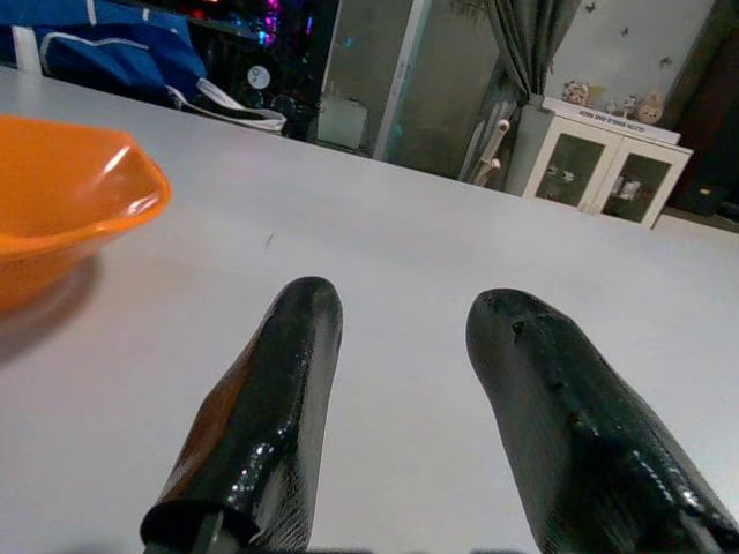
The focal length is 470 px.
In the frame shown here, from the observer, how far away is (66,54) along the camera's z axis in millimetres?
684

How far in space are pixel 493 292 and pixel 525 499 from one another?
0.039m

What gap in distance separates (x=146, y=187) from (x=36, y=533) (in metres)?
0.167

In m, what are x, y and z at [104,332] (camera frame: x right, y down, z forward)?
(-0.113, 0.026, 0.197)

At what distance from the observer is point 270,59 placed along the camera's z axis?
100.0 cm

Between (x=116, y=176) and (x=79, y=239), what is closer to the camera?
(x=79, y=239)

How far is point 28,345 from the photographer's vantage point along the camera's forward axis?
0.179 metres

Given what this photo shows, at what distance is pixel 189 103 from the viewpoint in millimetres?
764

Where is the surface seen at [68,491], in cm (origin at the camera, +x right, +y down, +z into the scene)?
(-8.4, 6.1, 13.0)

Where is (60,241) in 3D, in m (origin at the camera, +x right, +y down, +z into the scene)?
(-0.105, -0.010, 0.157)

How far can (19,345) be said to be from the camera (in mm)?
178

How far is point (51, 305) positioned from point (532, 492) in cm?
21.3

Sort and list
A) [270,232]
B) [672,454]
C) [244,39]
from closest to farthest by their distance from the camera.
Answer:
[672,454] < [270,232] < [244,39]

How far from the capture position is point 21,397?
157 millimetres

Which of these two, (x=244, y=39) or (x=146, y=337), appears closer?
(x=146, y=337)

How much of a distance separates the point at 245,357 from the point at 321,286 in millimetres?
26

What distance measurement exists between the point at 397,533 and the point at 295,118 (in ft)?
2.999

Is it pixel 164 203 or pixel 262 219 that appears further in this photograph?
pixel 262 219

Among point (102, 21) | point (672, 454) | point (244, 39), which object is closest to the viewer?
point (672, 454)

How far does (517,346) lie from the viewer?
0.079 meters

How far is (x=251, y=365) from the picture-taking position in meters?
0.067

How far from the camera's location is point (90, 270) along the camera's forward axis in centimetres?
23.7

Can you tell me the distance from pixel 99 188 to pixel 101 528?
18.9cm
